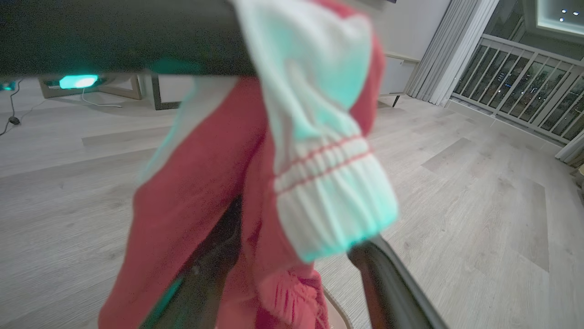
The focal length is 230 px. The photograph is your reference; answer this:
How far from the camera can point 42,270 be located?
528 millimetres

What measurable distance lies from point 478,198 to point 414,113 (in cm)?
158.1

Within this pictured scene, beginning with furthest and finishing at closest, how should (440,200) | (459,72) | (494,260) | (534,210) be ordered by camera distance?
(459,72), (534,210), (440,200), (494,260)

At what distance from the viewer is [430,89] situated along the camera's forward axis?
3184mm

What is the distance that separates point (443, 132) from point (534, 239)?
1.41 meters

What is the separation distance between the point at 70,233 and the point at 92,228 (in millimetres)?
53

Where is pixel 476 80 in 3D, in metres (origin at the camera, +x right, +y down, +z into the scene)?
(2.639, -1.210, 3.178)

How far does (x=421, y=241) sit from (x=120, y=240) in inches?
41.29

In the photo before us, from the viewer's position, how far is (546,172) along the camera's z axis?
2023 mm

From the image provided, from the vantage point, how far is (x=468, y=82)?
10.576ft

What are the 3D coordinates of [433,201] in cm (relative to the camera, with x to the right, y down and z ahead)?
(74.0, 19.0, 117.7)

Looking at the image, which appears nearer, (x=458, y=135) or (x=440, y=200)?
(x=440, y=200)

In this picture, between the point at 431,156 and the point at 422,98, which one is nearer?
the point at 431,156

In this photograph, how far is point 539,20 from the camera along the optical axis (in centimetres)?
285.1

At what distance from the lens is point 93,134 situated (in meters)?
1.01

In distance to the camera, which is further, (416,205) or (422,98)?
(422,98)

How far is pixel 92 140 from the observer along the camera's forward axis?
0.98 meters

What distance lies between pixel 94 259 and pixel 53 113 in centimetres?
97.8

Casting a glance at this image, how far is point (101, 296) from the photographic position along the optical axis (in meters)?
0.51

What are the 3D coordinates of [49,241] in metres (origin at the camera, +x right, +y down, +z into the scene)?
(-0.661, 0.208, 0.591)

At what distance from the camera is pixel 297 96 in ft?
0.21

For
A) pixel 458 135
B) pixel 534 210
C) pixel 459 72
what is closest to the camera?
pixel 534 210

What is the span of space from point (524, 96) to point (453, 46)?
1.23m
